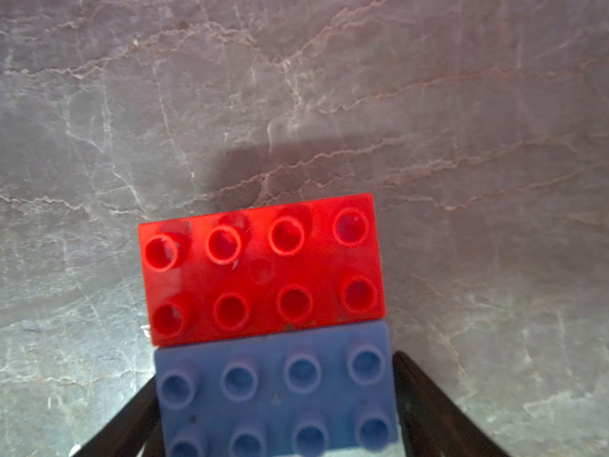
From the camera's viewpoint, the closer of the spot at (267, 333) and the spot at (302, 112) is the spot at (267, 333).
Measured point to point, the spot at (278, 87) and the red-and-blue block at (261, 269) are 7.3 centimetres apart.
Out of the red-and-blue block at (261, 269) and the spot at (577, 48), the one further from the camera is the spot at (577, 48).
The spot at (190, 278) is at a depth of 6.6 centimetres.
